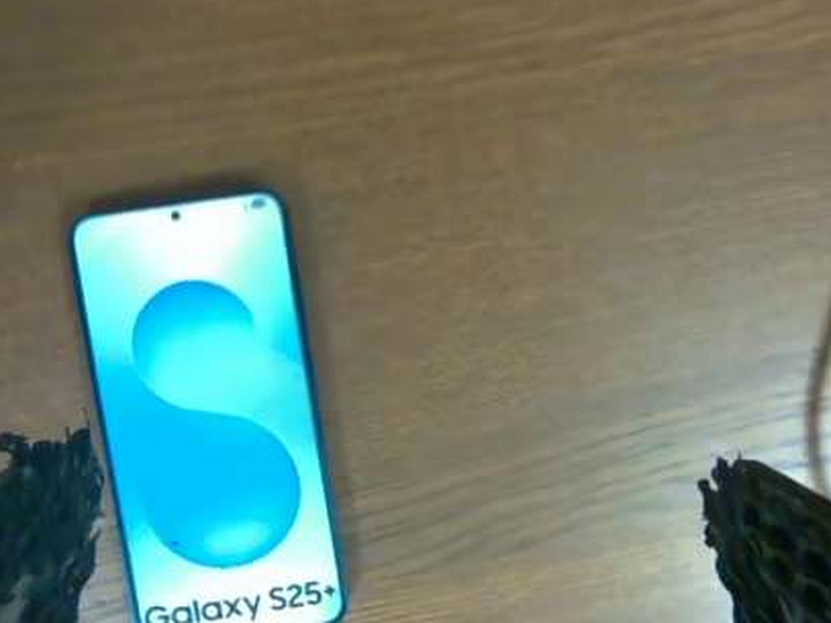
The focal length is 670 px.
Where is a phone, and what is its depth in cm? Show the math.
Location: (186, 276)
Edges: (105, 435), (315, 401)
Apparent size = √((315 - 105)² + (435 - 401)²) = 213 px
True size ≈ 7.5 cm
Depth = focal length × true size / apparent size = 670 × 7.5 / 213 = 23.6 cm
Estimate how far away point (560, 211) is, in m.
0.249
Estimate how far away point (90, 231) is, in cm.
23.0
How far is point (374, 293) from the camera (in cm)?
24.5
